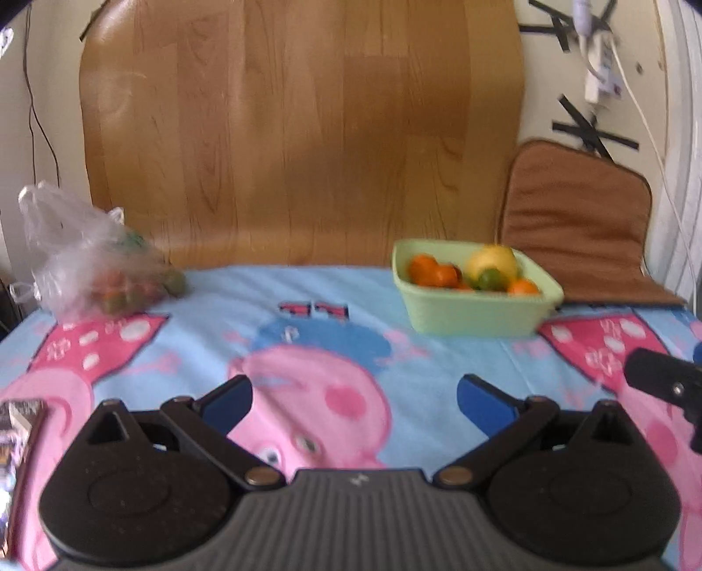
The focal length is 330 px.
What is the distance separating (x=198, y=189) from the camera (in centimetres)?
46.5

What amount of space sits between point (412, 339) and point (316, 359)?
0.300 feet

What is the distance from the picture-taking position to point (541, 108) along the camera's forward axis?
1.318 feet

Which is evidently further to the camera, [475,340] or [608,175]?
[608,175]

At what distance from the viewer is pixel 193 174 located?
1.479 ft

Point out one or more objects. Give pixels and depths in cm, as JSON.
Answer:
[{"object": "blue cartoon-pig cloth", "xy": [198, 325], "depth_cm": 31.6}]

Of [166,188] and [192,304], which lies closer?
[192,304]

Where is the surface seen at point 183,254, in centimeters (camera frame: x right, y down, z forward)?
(-29.2, -7.9, 48.7)

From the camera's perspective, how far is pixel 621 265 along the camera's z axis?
0.483 m

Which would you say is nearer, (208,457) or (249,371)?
(208,457)

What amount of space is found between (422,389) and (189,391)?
18.6 centimetres

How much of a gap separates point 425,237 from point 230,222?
1.049 ft

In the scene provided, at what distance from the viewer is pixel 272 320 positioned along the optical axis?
0.331 m

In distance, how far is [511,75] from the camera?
355 millimetres

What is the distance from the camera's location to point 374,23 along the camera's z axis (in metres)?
0.335

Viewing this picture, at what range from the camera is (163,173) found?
44.5 cm

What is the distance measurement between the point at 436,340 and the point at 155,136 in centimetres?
52.2

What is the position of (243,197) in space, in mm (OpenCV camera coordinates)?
(-182, -164, 476)
